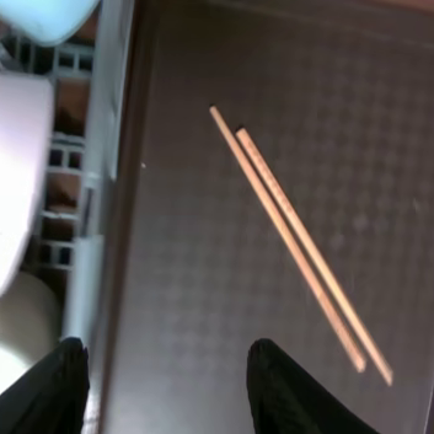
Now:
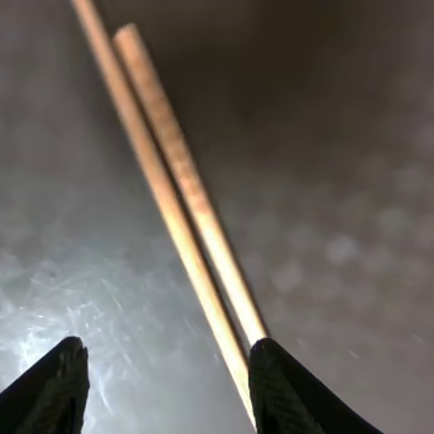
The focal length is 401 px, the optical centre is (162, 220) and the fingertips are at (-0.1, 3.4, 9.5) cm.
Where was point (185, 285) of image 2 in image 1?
[286, 252]
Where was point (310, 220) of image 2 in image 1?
[342, 207]
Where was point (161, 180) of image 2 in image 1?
[267, 198]
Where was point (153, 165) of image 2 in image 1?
[262, 192]
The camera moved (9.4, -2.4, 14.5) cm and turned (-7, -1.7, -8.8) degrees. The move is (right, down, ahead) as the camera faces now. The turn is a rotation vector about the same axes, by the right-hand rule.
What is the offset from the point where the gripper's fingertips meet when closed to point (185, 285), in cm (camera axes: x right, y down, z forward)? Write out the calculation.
Same point in image 1: (286, 252)
Lens distortion: small
With the camera's turn undone = (286, 252) rotated by (7, 1.7, 8.8) degrees = (296, 223)
Disparity in x = 296 - 185 = 111 px
Pixels from centre = 296 - 162 = 134 px
Depth = (focal length * move right - pixels from centre * move ahead) / disparity = (401 * 9.4 - 134 * 14.5) / 111 = (3769.4 - 1943) / 111 = 1826.4 / 111 = 16.5 cm
Right of the camera = (x - centre x) * depth / focal length = (185 - 162) * 16.5 / 401 = 0.9 cm
Down from the camera = (y - centre y) * depth / focal length = (285 - 220) * 16.5 / 401 = 2.7 cm
From the fingertips = (right, down, depth) - fingertips = (0.9, 2.7, 16.5) - (-0.1, 3.4, 9.5) = (1.0, -0.7, 7.0) cm
Between the fingers? no
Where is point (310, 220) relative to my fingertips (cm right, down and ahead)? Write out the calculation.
Same point in image 1: (342, 207)
Lens distortion: small
With the camera's turn undone = (342, 207) rotated by (7, 1.7, 8.8) degrees = (362, 187)
Disparity in x = 362 - 310 = 52 px
Pixels from centre = 362 - 162 = 200 px
Depth = (focal length * move right - pixels from centre * move ahead) / disparity = (401 * 9.4 - 200 * 14.5) / 52 = (3769.4 - 2900) / 52 = 869.4 / 52 = 16.7 cm
Right of the camera = (x - centre x) * depth / focal length = (310 - 162) * 16.7 / 401 = 6.2 cm
Down from the camera = (y - centre y) * depth / focal length = (220 - 220) * 16.7 / 401 = 0.0 cm
From the fingertips = (right, down, depth) - fingertips = (6.2, 0.0, 16.7) - (-0.1, 3.4, 9.5) = (6.3, -3.4, 7.2) cm
Between the fingers? no
